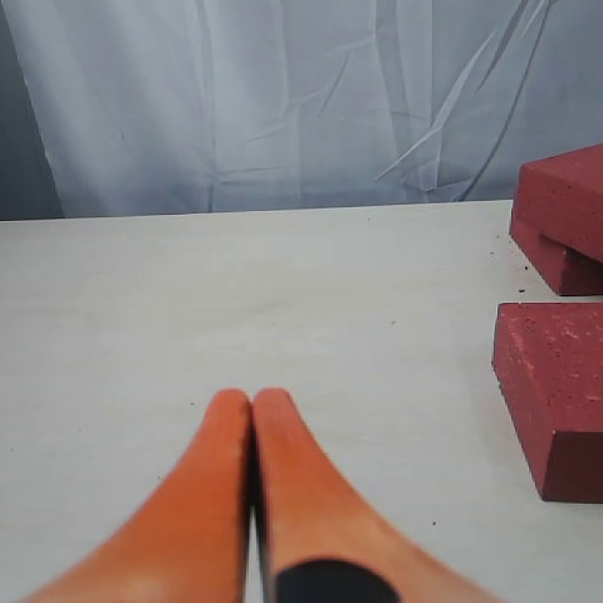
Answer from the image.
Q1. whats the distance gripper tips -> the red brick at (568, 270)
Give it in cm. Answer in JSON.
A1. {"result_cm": 44.7}

